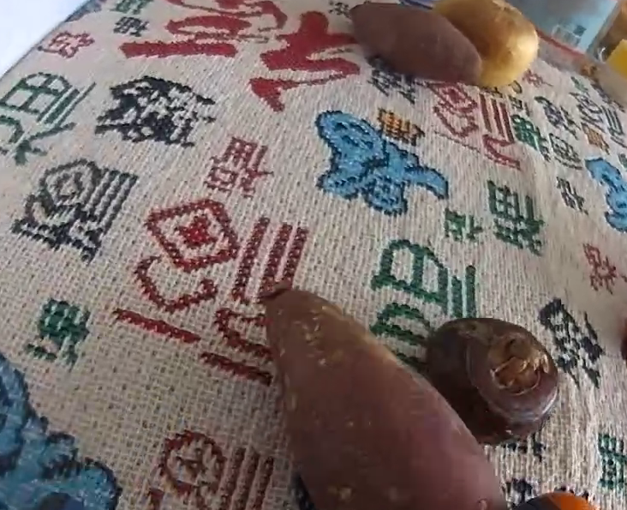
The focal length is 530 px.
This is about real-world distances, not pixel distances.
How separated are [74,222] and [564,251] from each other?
19.6 cm

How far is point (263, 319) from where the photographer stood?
6.03 inches

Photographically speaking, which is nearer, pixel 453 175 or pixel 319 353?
pixel 319 353

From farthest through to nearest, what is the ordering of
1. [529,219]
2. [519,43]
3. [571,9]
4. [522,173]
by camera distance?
[571,9], [519,43], [522,173], [529,219]

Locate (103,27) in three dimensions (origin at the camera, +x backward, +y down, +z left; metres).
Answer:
(-0.237, -0.120, 0.103)

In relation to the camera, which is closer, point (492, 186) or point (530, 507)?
point (530, 507)

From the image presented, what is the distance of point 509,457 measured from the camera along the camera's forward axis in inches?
5.74

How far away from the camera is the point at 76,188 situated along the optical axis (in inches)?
6.53

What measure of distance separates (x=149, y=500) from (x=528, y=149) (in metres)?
0.24

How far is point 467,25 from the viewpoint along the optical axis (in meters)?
0.27

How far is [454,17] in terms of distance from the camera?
0.27 metres

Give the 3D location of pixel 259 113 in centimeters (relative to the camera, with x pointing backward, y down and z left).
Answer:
(-21.6, -6.0, 2.2)

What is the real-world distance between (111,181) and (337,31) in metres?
0.18

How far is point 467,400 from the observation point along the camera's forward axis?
13.6 centimetres

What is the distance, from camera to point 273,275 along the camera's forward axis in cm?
16.4

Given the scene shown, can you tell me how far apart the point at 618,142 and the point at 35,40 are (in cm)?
35.6

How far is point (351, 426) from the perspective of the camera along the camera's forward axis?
0.11 metres

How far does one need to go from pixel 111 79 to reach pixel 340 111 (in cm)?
10.0

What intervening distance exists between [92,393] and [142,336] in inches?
0.85

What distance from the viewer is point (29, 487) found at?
0.10m

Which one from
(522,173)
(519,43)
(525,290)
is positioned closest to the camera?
(525,290)

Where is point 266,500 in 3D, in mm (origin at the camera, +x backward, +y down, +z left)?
(-119, 60, 11)
